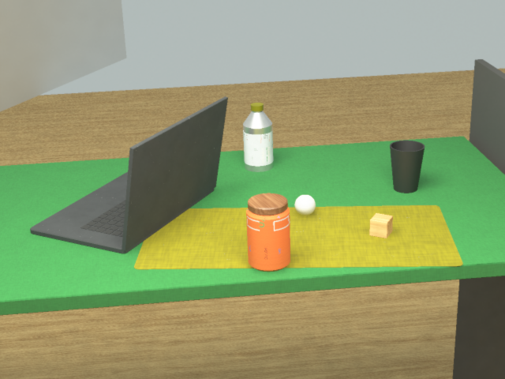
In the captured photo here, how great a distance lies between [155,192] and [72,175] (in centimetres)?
44.5

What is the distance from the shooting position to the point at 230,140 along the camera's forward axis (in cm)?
493.7

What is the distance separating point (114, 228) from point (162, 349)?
1322 millimetres

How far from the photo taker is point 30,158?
4.769 m

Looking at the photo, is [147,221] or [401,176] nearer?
[147,221]

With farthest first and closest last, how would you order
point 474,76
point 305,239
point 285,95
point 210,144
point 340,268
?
point 285,95
point 474,76
point 210,144
point 305,239
point 340,268

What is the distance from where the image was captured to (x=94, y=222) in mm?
1684

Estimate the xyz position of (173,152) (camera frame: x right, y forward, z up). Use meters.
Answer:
(-0.154, 1.614, 0.072)

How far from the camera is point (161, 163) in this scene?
1.582 m

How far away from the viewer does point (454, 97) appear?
5624mm

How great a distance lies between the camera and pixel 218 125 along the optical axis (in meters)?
1.756

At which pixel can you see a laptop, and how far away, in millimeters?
[152,186], 1581 millimeters

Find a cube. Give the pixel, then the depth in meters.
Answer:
[381,225], 1.591 meters

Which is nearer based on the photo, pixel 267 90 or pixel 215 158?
pixel 215 158

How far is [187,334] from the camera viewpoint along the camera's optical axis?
296.8 centimetres

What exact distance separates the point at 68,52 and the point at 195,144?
4873mm

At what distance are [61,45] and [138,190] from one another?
4949 mm

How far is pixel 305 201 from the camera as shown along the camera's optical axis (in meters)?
1.686

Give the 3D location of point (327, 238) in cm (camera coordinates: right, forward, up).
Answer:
(14.7, 160.8, -9.5)
